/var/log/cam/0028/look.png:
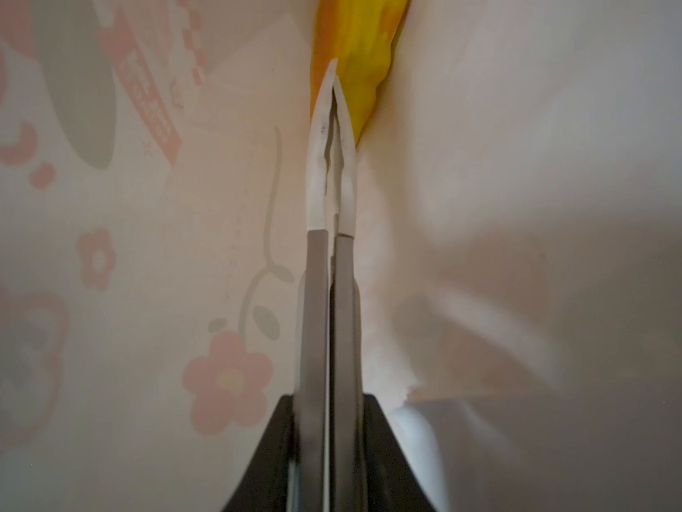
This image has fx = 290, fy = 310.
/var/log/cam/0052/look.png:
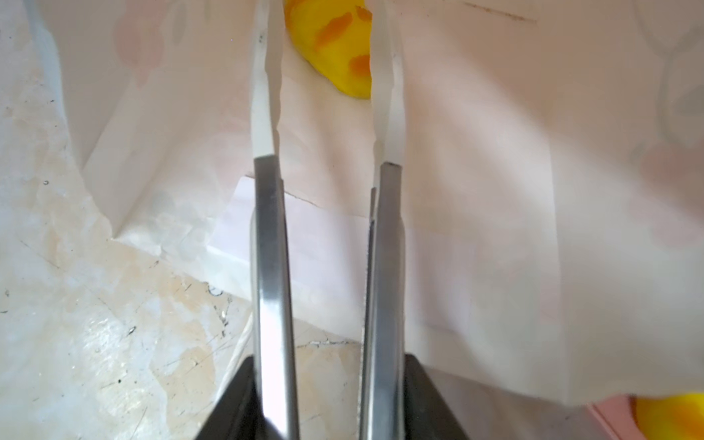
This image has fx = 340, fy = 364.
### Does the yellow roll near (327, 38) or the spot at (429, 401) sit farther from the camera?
The yellow roll near (327, 38).

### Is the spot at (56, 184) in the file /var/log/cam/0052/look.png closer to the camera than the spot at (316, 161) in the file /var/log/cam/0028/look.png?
No.

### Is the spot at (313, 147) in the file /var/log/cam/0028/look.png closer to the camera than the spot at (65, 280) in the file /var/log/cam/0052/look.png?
Yes.

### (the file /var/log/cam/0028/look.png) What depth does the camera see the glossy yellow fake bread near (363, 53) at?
Around 16 centimetres.

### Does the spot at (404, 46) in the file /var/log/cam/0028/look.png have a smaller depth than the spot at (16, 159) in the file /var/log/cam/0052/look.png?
Yes.

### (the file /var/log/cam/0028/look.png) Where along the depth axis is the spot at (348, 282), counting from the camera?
Around 9 centimetres.

